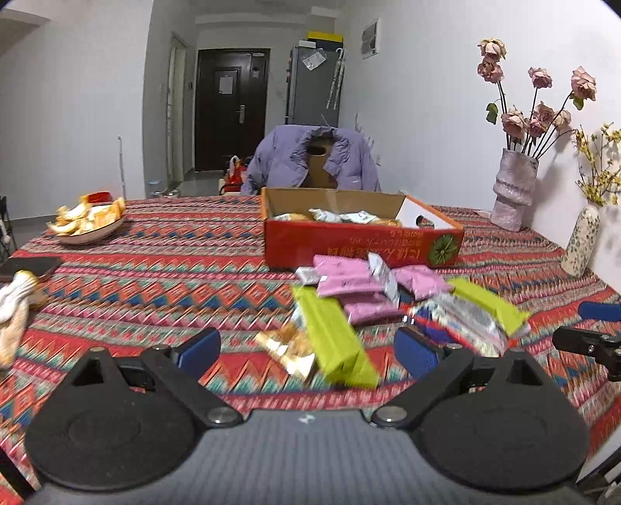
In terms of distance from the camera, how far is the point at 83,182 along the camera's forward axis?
2.23 m

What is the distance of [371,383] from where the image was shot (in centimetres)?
23.8

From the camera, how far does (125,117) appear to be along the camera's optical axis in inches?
81.45

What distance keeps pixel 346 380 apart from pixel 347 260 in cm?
17.6

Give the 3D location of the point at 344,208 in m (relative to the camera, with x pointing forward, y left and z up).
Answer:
(0.616, -0.077, 0.109)

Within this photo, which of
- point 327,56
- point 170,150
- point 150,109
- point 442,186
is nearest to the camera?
point 442,186

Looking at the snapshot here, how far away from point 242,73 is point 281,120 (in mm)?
1049

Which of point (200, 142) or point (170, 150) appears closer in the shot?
point (170, 150)

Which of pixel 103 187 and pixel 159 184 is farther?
pixel 159 184

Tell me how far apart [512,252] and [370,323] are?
48.3cm

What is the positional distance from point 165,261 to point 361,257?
0.30 m

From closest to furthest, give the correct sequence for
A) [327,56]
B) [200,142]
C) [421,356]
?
[421,356], [327,56], [200,142]

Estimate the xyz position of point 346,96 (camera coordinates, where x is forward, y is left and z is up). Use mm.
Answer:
(2606, -382, 1653)

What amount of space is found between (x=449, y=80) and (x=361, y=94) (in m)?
1.27

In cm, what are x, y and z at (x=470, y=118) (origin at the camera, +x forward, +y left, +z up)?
(99.4, -69.4, 59.9)

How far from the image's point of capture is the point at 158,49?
6.839ft

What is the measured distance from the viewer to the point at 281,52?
12.319 feet

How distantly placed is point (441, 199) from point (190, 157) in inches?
164.32

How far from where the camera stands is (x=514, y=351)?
8.2cm

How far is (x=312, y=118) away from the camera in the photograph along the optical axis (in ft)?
9.36

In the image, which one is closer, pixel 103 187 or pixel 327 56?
pixel 103 187

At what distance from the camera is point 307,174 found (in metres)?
1.30

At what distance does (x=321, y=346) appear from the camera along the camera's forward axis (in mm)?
252
